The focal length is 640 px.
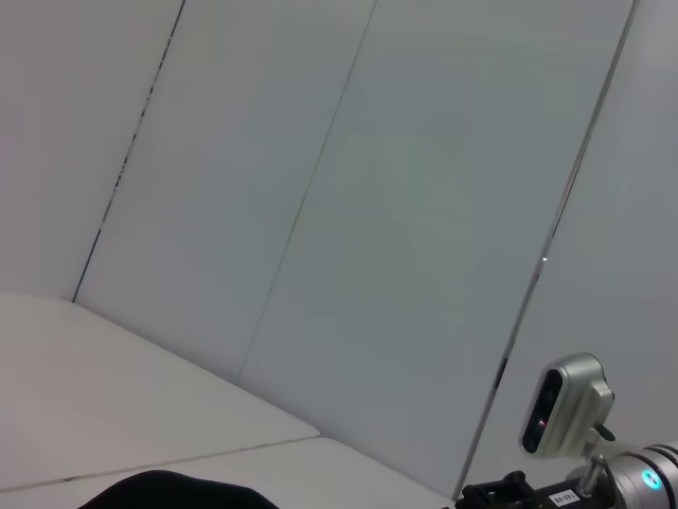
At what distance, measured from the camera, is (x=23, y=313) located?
3.201 feet

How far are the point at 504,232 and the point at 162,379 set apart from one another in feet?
1.681

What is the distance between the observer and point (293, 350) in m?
0.994

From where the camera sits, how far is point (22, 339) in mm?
844

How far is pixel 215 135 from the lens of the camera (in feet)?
3.639

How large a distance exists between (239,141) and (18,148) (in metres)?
0.340

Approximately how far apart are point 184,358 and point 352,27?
60.2 cm

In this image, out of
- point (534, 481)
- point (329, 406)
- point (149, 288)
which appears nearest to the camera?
point (534, 481)

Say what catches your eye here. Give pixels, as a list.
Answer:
- shirt (171, 491)

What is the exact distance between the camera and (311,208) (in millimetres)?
1011

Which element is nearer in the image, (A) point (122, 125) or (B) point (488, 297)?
(B) point (488, 297)

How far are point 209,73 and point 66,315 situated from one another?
0.476m

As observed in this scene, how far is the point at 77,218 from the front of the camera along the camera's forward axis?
1.139m

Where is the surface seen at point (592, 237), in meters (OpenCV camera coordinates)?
(0.333, -0.028, 0.828)

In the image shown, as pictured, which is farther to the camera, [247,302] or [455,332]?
[247,302]

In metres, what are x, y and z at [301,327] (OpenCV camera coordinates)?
(-0.046, 0.105, 0.993)

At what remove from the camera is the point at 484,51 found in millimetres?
921

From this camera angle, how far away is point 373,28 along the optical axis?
3.293 feet
